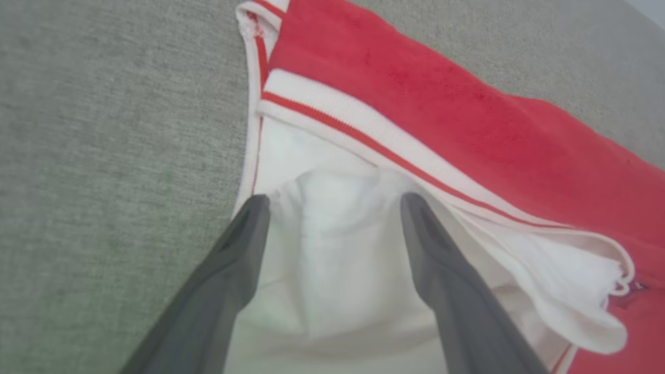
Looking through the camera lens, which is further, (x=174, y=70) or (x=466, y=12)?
(x=466, y=12)

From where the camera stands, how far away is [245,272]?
82mm

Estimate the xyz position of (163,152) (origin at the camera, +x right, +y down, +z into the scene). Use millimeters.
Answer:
(-55, -12, 112)

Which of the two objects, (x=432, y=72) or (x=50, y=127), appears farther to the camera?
(x=432, y=72)

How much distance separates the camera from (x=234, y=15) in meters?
0.138

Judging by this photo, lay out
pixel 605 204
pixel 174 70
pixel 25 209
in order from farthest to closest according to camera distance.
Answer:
pixel 605 204 > pixel 174 70 > pixel 25 209

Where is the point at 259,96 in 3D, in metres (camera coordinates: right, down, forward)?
(-0.028, -0.035, 0.131)

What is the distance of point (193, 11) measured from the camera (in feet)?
0.432

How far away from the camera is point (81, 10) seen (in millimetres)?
116

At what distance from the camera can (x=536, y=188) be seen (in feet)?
0.543

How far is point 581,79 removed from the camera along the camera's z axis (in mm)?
225

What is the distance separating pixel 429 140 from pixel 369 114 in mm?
31

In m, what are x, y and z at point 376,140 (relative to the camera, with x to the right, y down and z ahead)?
(0.018, -0.019, 0.139)

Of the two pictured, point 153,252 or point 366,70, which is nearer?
point 153,252

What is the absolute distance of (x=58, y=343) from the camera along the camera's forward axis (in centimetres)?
9.2

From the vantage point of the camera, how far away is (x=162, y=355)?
60 millimetres

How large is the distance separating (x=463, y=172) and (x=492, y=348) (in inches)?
4.07

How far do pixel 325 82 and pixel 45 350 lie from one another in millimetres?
123

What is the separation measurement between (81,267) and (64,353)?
0.075 feet

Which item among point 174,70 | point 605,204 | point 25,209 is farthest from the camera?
point 605,204

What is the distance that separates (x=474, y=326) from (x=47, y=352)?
108 mm

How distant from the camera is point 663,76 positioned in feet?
0.964

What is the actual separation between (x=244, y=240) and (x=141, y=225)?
1.66 inches
